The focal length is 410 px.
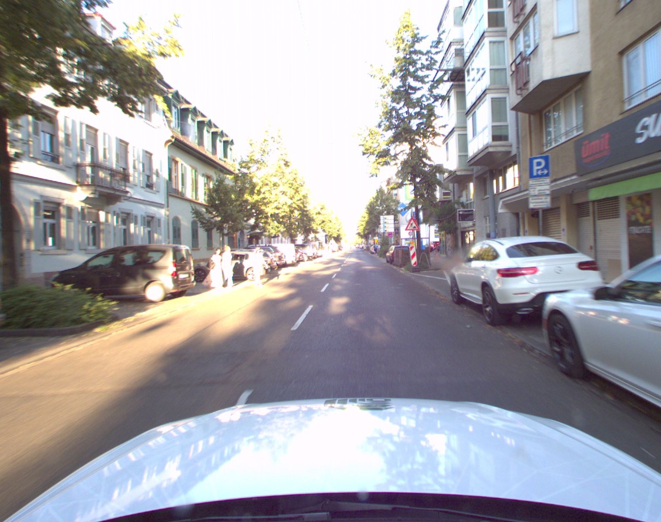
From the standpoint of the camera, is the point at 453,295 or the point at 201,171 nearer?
the point at 453,295

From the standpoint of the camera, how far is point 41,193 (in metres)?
16.6

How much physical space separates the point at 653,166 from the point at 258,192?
28699mm

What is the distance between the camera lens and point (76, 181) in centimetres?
1854

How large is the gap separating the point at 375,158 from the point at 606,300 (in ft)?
68.7

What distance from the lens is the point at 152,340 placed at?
306 inches

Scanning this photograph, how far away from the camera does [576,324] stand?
4374mm

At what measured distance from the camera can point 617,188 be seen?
32.1 ft

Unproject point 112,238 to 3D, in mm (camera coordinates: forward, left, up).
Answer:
(21165, 10838, 1166)

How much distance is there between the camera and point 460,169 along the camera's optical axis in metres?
25.5

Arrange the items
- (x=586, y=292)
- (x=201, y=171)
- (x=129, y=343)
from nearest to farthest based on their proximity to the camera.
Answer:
(x=586, y=292), (x=129, y=343), (x=201, y=171)

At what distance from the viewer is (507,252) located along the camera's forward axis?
24.0ft

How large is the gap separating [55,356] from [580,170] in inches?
498

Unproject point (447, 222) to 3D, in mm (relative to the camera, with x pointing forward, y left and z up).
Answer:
(29660, -8655, 2815)

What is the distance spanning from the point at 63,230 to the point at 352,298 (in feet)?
43.8

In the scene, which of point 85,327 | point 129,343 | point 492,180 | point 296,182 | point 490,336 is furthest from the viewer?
point 296,182

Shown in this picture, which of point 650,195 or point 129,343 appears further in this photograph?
point 650,195

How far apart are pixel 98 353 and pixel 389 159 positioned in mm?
18444

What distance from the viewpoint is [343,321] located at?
821 cm

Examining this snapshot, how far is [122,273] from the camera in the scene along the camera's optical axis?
13.1 metres

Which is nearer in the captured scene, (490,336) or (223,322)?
(490,336)

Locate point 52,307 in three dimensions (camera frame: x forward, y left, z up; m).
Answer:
(8.88, 5.72, -0.94)

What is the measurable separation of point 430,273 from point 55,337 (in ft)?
51.4
